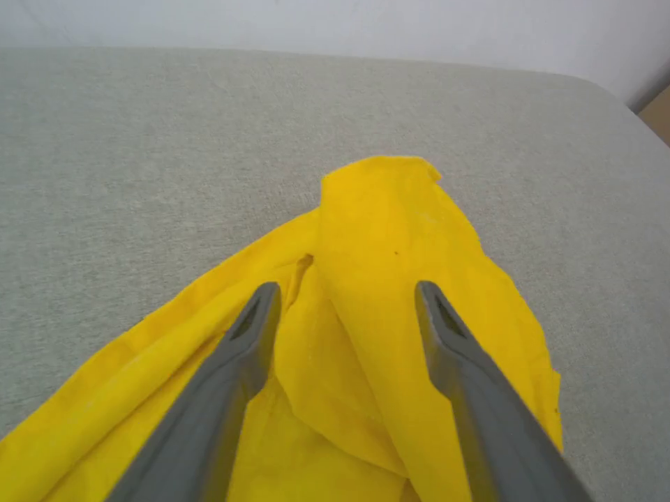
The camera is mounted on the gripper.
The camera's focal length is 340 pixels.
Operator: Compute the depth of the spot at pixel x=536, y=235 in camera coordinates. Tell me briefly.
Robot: Looks like 27.1 centimeters.
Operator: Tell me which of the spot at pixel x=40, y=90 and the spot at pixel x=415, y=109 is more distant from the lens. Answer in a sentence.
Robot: It would be the spot at pixel x=415, y=109.
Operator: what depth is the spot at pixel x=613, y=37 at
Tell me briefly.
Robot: Roughly 62.0 centimeters.
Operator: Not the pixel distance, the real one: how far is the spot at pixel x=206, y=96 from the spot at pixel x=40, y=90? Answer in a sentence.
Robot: It comes to 10.3 centimeters.
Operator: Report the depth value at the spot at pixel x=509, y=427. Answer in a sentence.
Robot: It's about 5.9 centimeters away.
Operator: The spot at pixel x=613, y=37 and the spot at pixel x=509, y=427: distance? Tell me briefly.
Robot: 88.6 centimeters or so.
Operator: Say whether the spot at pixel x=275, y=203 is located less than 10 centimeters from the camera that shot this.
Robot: No.
